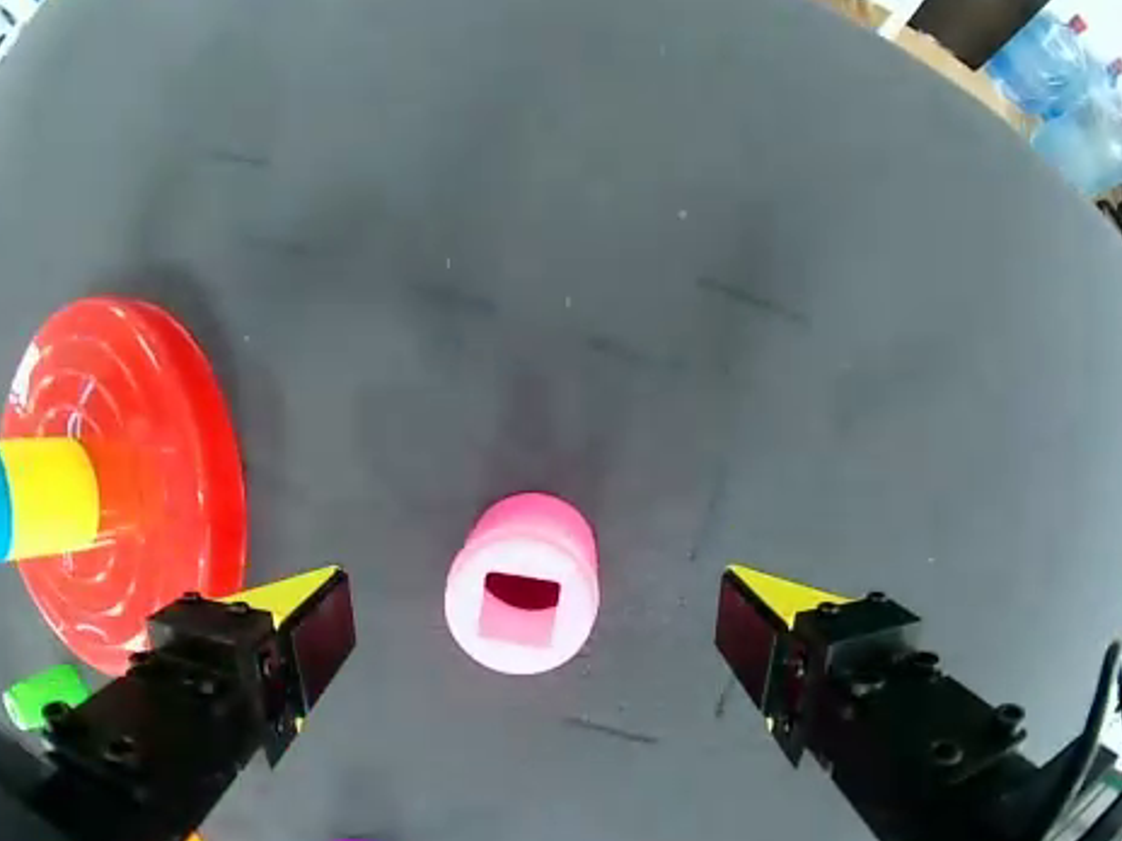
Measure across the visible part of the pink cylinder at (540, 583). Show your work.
Real size ≈ 3.2 cm
Endpoints: (448, 583), (598, 583)
Size in the image = 598 − 448 = 150 px
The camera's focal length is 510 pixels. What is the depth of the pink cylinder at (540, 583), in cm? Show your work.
Distance = focal length × real size / size in the image = 510 × 3.2 / 150 = 10.9 cm
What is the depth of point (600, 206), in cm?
16.5
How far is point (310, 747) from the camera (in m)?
0.15
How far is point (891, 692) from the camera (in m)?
0.05
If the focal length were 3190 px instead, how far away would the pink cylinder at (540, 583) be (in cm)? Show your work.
Distance = focal length × real size / size in the image = 3190 × 3.2 / 150 = 68.1 cm
